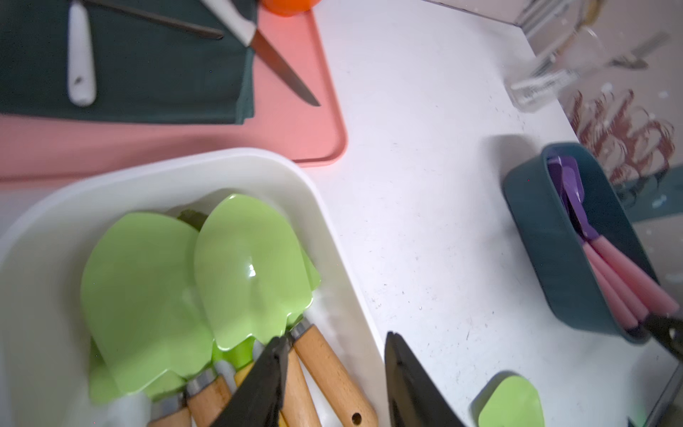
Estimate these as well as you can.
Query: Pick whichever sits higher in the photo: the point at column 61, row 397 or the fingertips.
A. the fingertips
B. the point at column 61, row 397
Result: A
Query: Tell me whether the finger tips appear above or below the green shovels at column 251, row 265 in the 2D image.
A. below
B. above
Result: A
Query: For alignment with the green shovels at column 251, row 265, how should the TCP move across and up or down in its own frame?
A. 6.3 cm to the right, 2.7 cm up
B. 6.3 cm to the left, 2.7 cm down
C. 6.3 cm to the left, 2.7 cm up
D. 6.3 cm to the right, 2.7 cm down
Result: B
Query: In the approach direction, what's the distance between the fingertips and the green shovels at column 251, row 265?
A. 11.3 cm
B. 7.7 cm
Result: B
